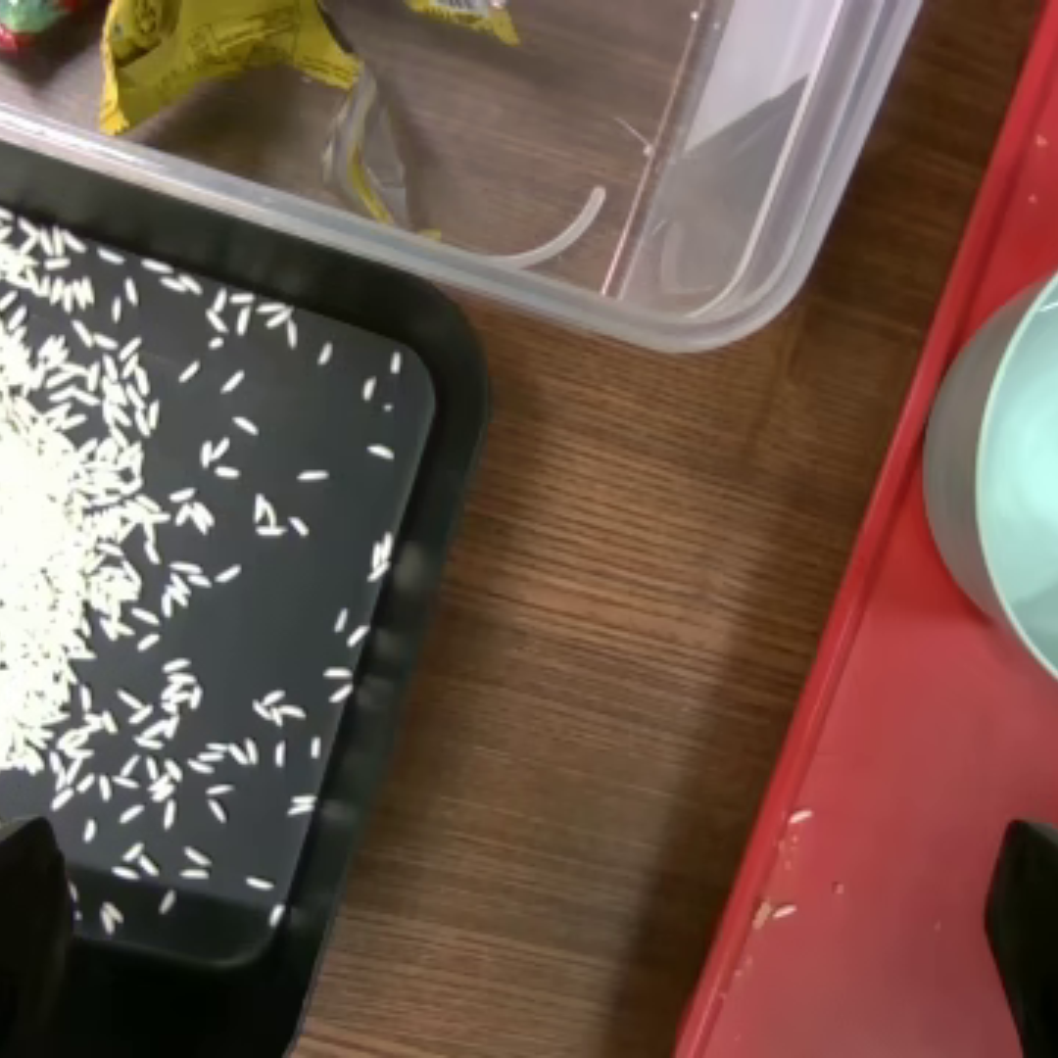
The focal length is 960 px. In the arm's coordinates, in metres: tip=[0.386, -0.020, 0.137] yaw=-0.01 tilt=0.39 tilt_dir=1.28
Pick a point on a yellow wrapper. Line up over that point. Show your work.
Yellow wrapper: at (166, 60)
Where the gripper would land: (465, 617)
Offset right in the picture ≈ -0.059 m
Offset up in the picture ≈ 0.114 m
Picture right, in the arm's axes = (cos(yaw), sin(yaw)) = (cos(-0.01), sin(-0.01)) = (1.000, -0.010)
Picture up, in the arm's axes = (-sin(yaw), cos(yaw)) = (0.010, 1.000)
Move = offset right * picture right + offset up * picture up = -0.059 * (1.000, -0.010) + 0.114 * (0.010, 1.000) = (-0.058, 0.115) m
Target = tip + move = (0.386, -0.020) + (-0.058, 0.115) = (0.328, 0.095) m
Distance to move = sqrt((-0.058)^2 + 0.115^2) = 0.129 m
Lined up before the move (within 0.02 m)? 0.129 >= 0.02, so no
